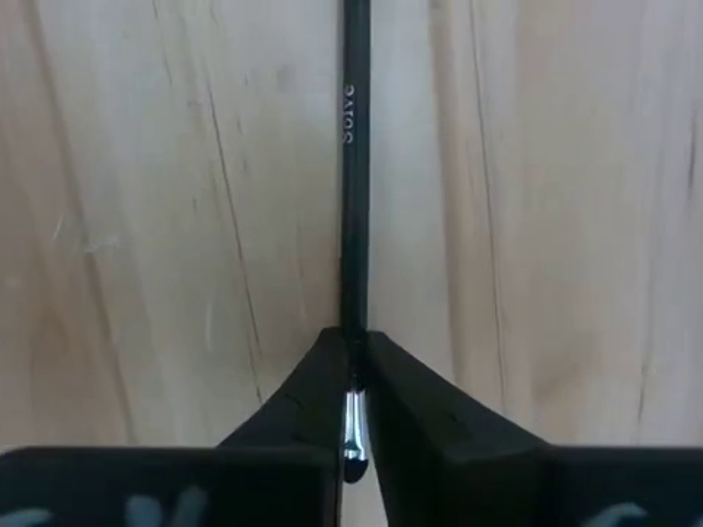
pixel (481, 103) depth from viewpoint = 9.6 cm
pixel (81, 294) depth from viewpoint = 8.8 cm
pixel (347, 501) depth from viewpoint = 11.1 cm
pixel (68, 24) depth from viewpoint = 7.8 cm
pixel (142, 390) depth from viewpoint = 9.5 cm
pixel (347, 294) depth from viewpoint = 9.9 cm
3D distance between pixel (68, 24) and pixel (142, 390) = 7.0 cm
